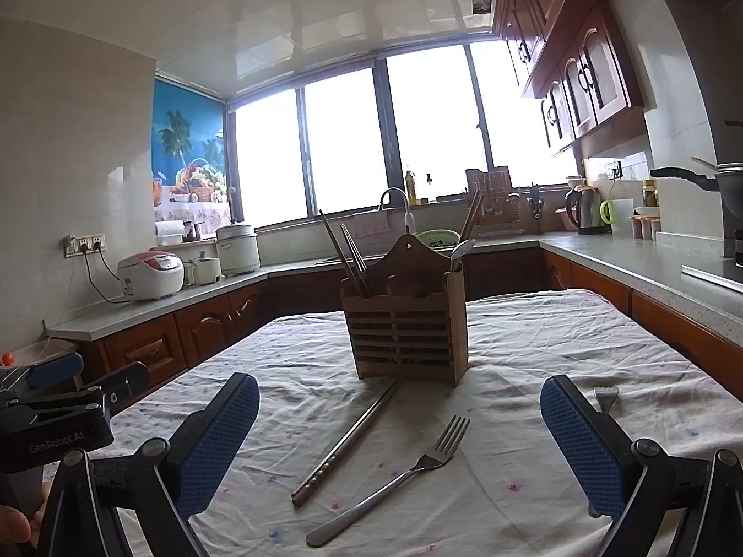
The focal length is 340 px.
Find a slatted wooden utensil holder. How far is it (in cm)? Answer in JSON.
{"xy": [407, 332], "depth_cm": 41.0}
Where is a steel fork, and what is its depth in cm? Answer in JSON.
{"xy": [444, 449], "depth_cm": 27.3}
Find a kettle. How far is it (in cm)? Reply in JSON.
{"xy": [581, 203], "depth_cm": 146.3}
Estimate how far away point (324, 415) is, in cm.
36.1
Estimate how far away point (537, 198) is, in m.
1.764
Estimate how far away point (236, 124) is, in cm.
247.9
